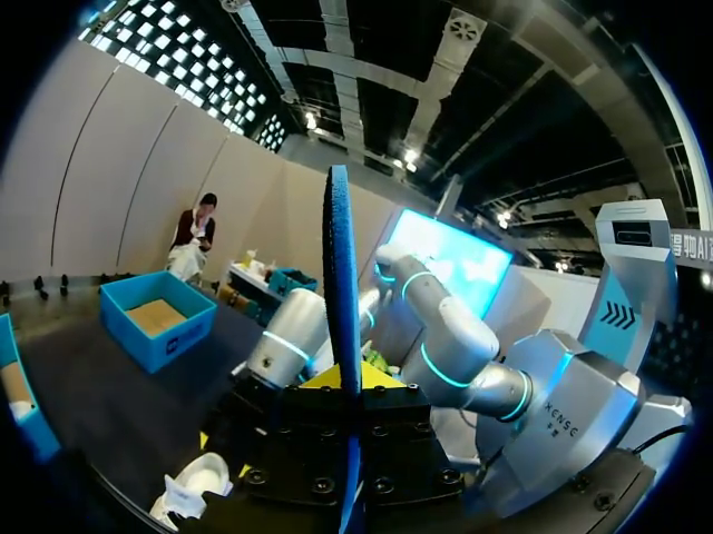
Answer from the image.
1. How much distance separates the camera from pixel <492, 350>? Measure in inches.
13.3
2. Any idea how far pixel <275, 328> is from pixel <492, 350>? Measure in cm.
38.1
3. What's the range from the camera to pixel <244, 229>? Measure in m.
2.624
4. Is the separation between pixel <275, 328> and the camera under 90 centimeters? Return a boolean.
True
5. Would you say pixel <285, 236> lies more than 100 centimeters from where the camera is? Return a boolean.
True
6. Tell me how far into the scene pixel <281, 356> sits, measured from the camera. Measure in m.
0.364
